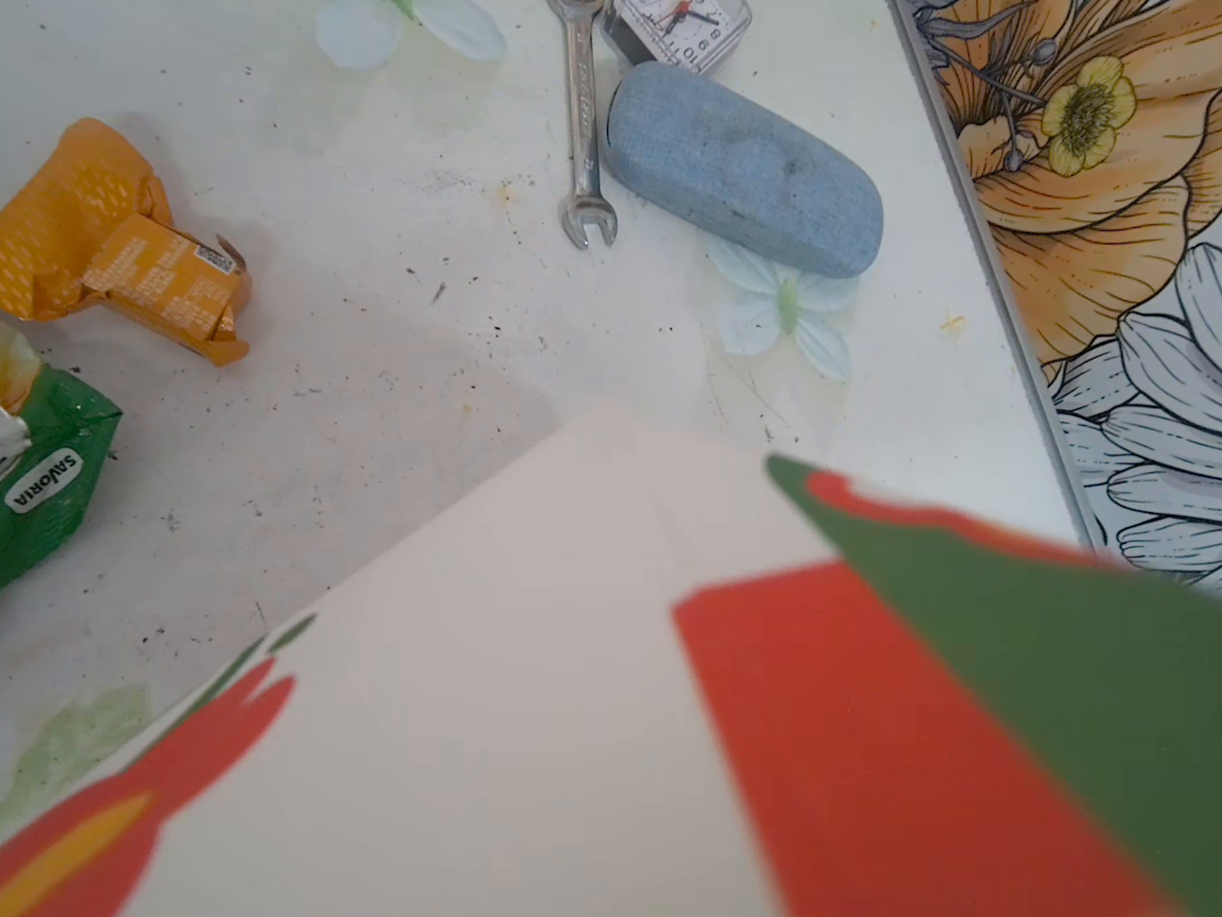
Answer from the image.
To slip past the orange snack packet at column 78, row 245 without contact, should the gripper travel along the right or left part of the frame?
right
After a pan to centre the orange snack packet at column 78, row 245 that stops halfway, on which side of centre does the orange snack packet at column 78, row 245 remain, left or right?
left
